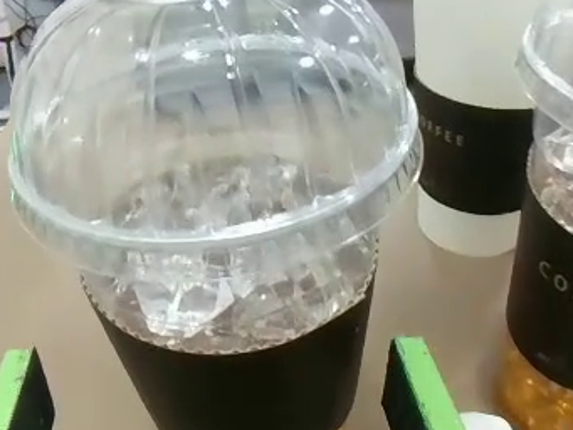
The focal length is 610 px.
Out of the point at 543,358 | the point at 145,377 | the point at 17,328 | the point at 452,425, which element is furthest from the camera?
the point at 17,328

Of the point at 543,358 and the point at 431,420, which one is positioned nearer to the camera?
the point at 431,420

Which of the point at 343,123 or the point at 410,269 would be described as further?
the point at 410,269

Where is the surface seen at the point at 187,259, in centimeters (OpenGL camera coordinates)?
(-1.7, -0.8, -10.2)

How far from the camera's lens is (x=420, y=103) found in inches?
10.97

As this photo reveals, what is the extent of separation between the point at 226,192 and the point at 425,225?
23.3 centimetres

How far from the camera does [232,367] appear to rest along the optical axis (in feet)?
0.421

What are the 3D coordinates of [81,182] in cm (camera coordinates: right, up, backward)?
(-3.7, 0.6, -10.5)

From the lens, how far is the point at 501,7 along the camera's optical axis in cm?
21.6

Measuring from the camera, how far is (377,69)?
0.113 meters

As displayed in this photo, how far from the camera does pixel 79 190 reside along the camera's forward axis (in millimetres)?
105

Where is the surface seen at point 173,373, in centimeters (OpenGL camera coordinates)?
(-2.5, -3.6, -13.3)

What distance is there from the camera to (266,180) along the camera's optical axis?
0.105m

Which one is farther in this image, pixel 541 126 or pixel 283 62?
pixel 541 126

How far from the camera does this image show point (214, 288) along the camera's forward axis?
10.9cm

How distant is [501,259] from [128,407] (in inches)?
7.75

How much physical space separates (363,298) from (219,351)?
0.118 ft

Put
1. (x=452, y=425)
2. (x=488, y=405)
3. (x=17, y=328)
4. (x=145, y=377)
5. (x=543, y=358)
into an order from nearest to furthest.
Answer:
1. (x=452, y=425)
2. (x=145, y=377)
3. (x=543, y=358)
4. (x=488, y=405)
5. (x=17, y=328)

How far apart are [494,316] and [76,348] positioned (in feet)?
0.643

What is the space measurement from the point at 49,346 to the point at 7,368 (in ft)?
0.575

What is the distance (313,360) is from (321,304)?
0.065ft

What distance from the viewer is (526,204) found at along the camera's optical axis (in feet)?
0.576

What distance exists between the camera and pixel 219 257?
0.337ft
